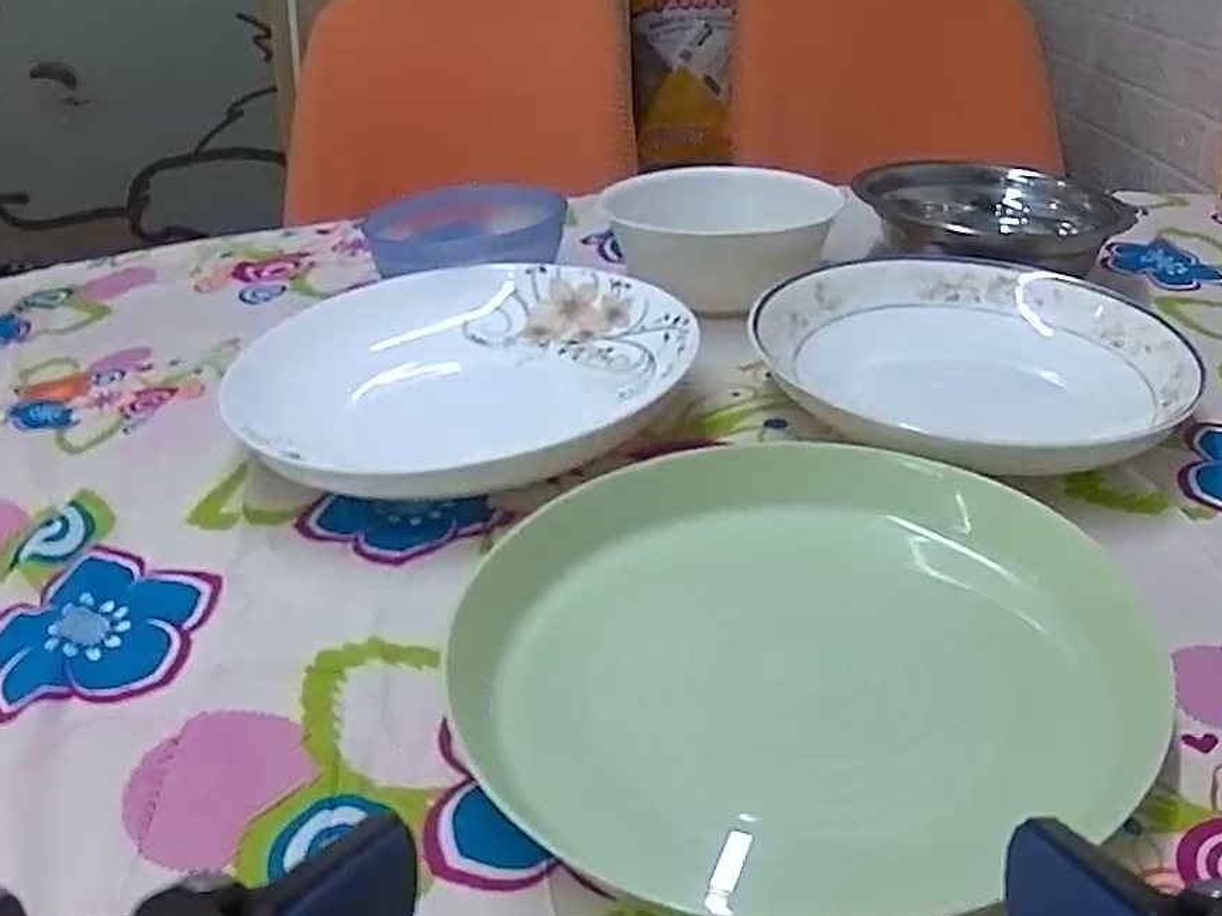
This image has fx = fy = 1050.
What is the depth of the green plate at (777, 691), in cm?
26.0
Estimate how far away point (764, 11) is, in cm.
101.1
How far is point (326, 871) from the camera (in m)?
0.113
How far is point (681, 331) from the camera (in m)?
0.399
